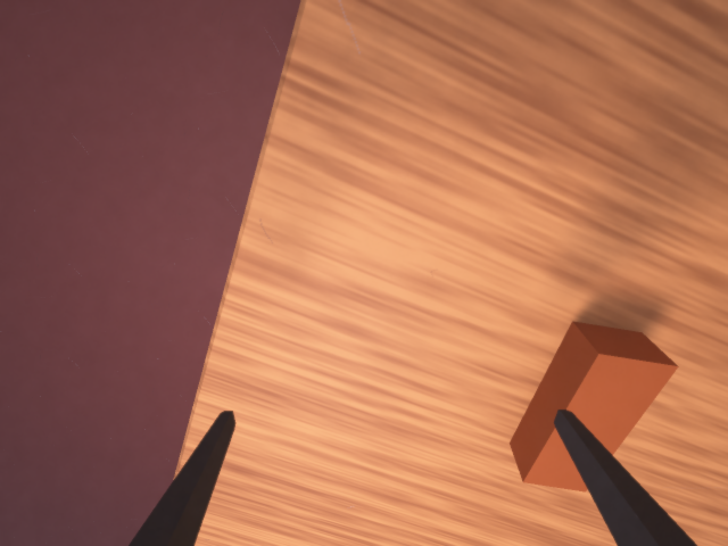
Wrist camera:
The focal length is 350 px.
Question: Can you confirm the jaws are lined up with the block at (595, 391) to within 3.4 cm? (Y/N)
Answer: N.

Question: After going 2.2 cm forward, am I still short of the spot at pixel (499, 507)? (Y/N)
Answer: Y.

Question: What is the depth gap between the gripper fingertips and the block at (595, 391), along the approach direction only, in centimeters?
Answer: 1.6 cm.

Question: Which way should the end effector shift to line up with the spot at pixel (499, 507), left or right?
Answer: Right.

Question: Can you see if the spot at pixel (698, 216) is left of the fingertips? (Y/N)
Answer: N.

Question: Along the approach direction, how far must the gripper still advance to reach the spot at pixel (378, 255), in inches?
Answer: 1.6 in.

